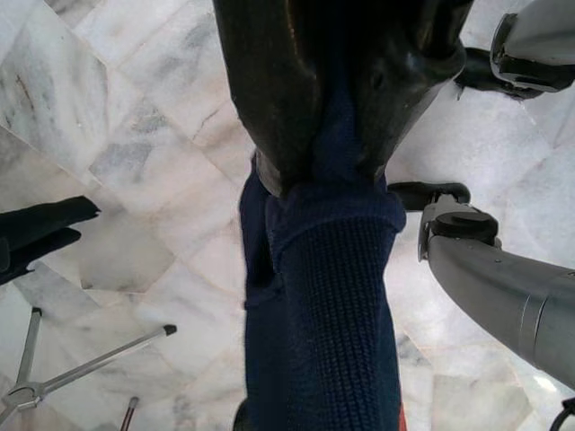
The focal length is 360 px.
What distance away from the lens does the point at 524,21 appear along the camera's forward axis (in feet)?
1.182

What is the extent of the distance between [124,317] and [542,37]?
1.061 meters

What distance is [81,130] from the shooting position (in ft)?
2.767

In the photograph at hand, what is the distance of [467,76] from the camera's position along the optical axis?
2.124ft

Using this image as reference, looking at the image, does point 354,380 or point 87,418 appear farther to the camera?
point 87,418

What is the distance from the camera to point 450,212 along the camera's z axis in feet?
1.552

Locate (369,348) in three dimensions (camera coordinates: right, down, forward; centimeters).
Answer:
(1.5, 2.2, 6.3)

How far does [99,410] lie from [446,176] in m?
1.234

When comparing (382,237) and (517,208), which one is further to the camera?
(517,208)

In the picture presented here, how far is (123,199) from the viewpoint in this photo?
0.882 meters

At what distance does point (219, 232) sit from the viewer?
87.6cm

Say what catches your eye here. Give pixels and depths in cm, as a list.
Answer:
- navy fabric [324,269]: 6.6 cm

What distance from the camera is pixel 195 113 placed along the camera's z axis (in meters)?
0.788

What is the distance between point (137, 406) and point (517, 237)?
1.157 meters

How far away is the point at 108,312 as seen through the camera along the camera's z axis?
1002 mm

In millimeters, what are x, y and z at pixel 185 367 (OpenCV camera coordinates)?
(-295, 422, 1032)

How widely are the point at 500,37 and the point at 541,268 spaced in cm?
28.0

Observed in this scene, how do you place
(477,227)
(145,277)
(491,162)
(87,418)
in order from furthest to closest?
(87,418)
(145,277)
(491,162)
(477,227)
